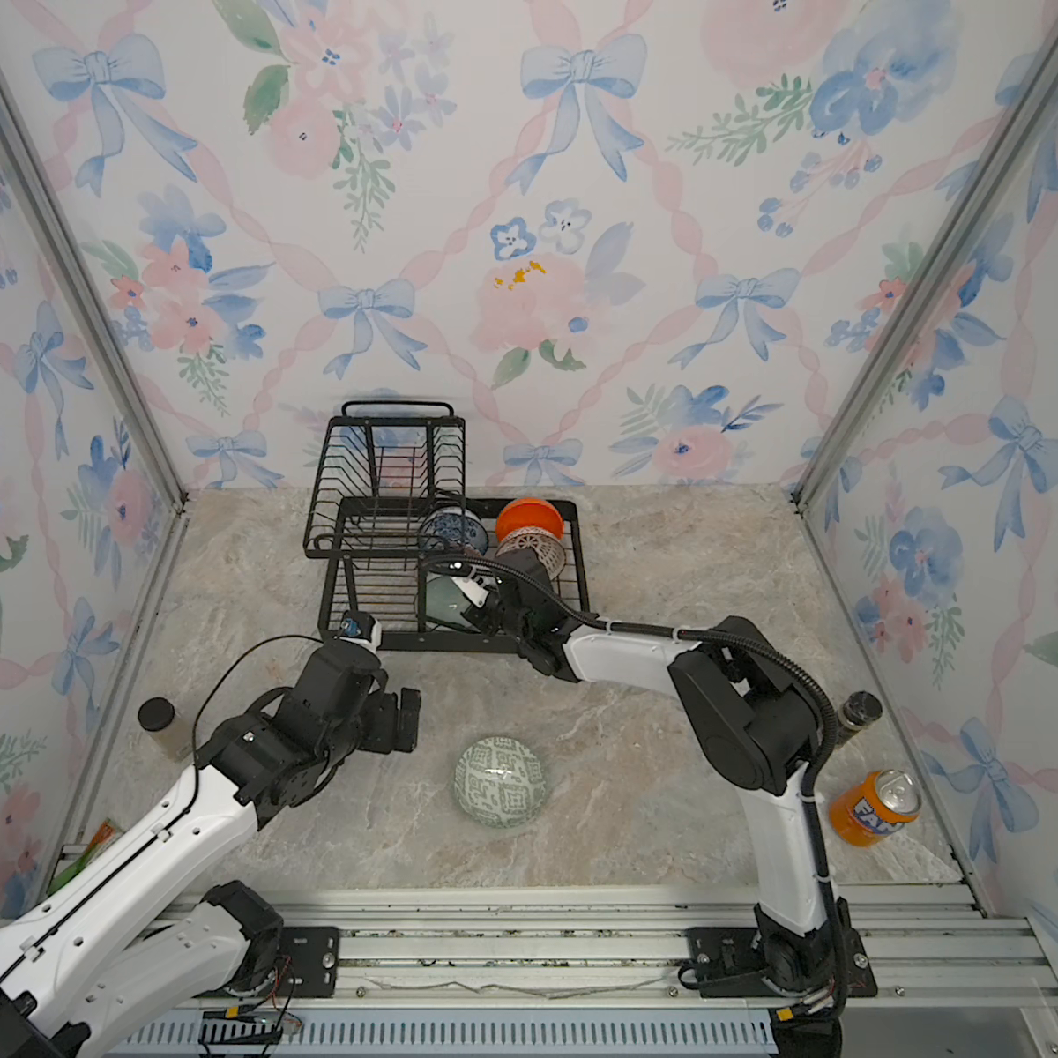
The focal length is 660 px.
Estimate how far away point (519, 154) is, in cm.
83.5
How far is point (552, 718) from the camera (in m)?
0.952
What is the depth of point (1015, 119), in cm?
77.6
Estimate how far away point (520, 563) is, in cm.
79.5
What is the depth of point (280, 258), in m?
0.929
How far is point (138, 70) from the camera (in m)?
0.759
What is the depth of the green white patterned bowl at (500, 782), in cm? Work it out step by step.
Edges: (467, 749), (533, 815)
Real span ≈ 11.7 cm
Span in the image = √((533 - 467)² + (815 - 749)²) = 93 px
Distance = focal length × real span / span in the image = 660 × 11.7 / 93 = 83.0 cm
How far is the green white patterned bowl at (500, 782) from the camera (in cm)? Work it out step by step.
Edges: (467, 815), (533, 749)
Real span ≈ 11.8 cm
Span in the image = √((533 - 467)² + (815 - 749)²) = 93 px
Distance = focal length × real span / span in the image = 660 × 11.8 / 93 = 83.7 cm
